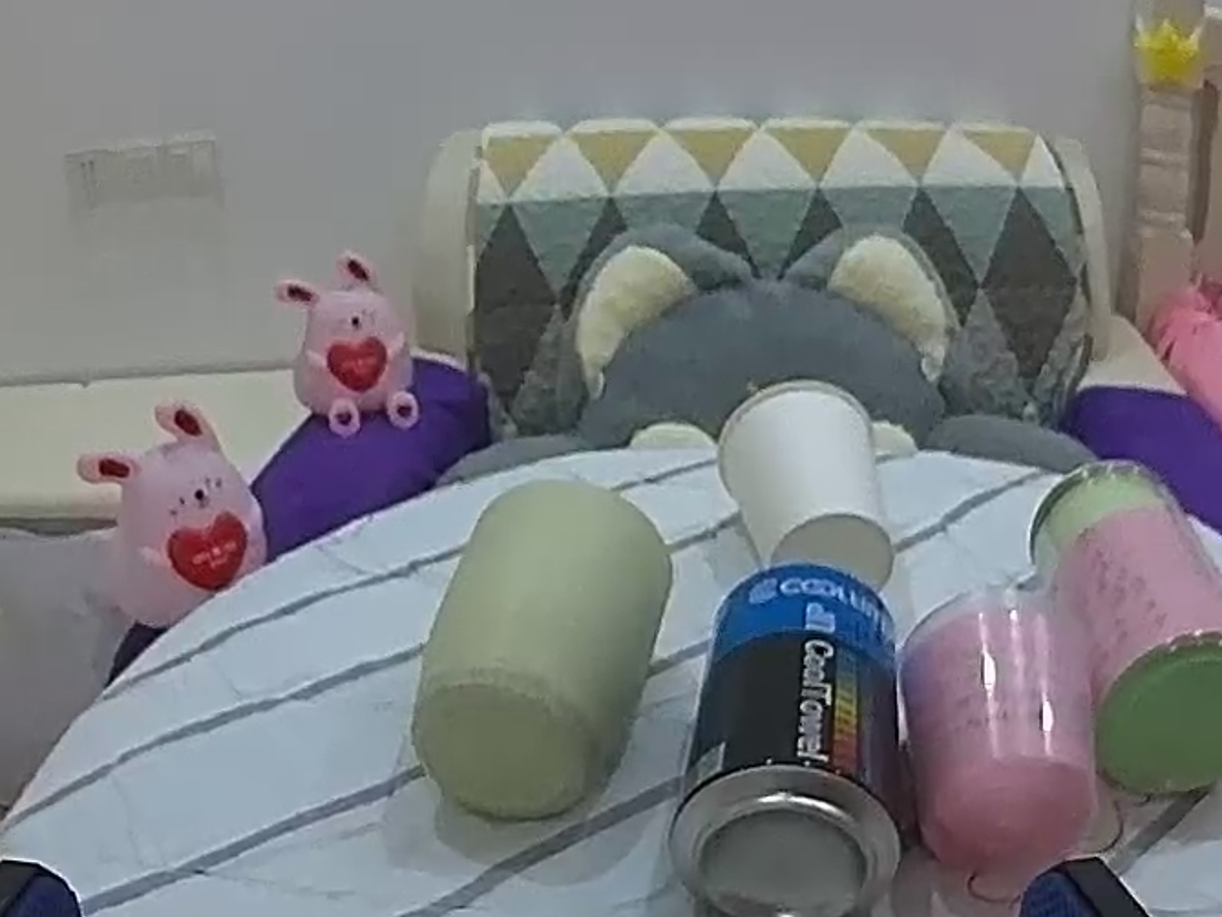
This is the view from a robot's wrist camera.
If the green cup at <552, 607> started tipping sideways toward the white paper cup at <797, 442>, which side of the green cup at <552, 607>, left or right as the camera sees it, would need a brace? right
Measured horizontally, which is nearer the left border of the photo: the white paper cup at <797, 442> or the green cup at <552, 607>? the green cup
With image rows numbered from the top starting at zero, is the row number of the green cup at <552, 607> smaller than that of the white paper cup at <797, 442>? no
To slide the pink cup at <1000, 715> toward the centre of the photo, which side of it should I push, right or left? right
